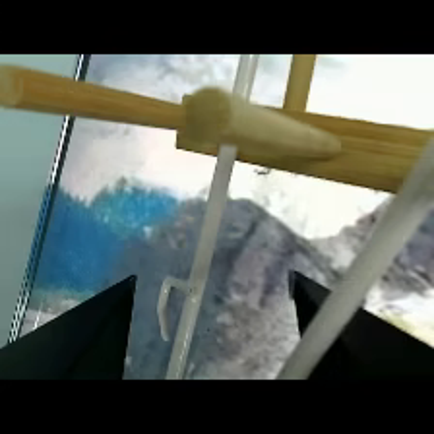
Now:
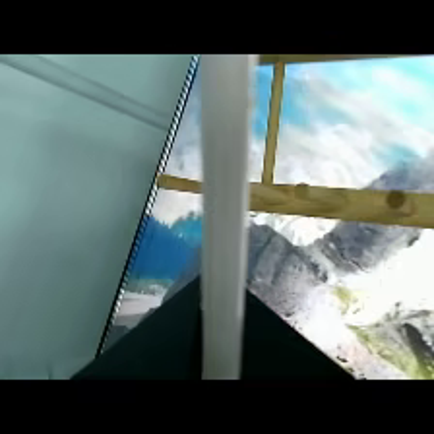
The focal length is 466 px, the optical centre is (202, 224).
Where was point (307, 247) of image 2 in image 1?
[325, 241]
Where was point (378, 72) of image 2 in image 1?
out of view
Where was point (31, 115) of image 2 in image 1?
out of view
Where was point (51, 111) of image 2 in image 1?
out of view
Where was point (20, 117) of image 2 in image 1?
out of view
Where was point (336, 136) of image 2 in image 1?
out of view
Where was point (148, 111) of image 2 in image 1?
out of view
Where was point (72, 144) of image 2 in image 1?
out of view
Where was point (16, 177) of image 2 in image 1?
out of view
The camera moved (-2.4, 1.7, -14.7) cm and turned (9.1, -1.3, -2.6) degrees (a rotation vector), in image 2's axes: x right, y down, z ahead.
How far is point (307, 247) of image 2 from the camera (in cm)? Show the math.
Same point in image 1: (325, 241)
Lens distortion: small
With the camera's turn undone = (325, 241) rotated by (-9.1, 1.3, 2.6) degrees = (336, 323)
Shift in y = 323 - 247 = 76 px
Pixels from centre = 323 - 224 = 99 px
Depth = (focal length * move down - pixels from centre * move ahead) / shift = (466 * 1.7 - 99 * (-14.7)) / 76 = (792.2 - (-1455.3)) / 76 = 2247.5 / 76 = 29.6 cm
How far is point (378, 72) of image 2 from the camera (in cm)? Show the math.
Same point in image 1: out of view, so can't triangulate
Depth by eye ~ 28.7 cm
